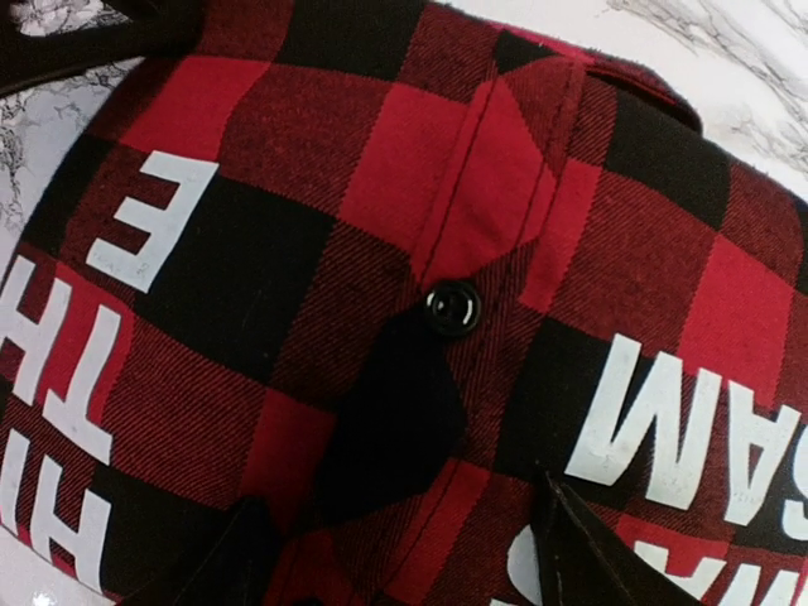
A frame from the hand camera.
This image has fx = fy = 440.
| the black button offset from fingertips | Right 1.1 cm / up 4.7 cm / forward 1.7 cm. |
